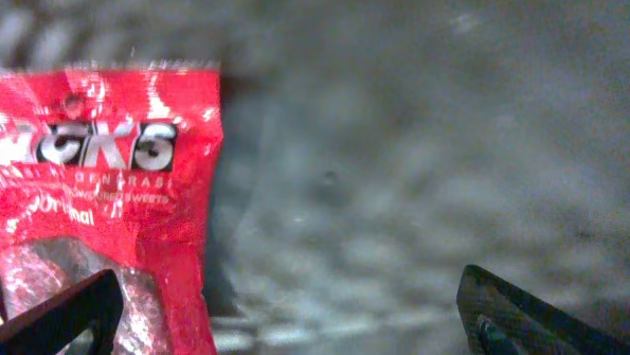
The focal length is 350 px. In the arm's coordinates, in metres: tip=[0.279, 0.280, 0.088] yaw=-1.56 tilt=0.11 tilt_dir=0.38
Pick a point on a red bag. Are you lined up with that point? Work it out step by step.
Red bag: pixel (87, 146)
Where the gripper would land: (297, 180)
Gap right in the image ~ -0.083 m
Gap up in the image ~ 0.024 m
Image right, in the arm's axes = (cos(yaw), sin(yaw)) = (cos(-1.56), sin(-1.56)) = (0.011, -1.000)
Image up, in the arm's axes = (-sin(yaw), cos(yaw)) = (1.000, 0.011)
Move = gap right * image right + gap up * image up = -0.083 * (0.011, -1.000) + 0.024 * (1.000, 0.011) = (0.023, 0.083) m
New position = tip + move = (0.279, 0.280) + (0.023, 0.083) = (0.302, 0.363) m
Length of the move = sqrt(0.023**2 + 0.083**2) = 0.086 m
Lined up (within 0.02 m)? 0.086 >= 0.02, so no
